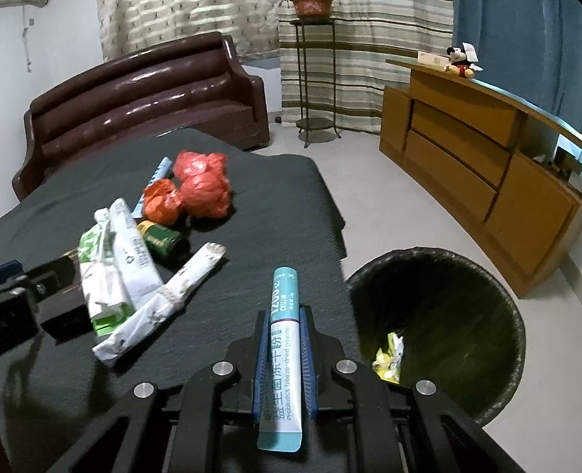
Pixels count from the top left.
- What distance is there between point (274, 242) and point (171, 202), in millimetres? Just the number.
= 93
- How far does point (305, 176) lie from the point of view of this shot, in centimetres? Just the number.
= 27.0
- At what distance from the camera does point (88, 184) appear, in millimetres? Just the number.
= 351
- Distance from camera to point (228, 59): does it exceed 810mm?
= yep
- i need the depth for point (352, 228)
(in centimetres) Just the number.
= 111.9
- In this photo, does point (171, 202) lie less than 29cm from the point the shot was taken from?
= yep
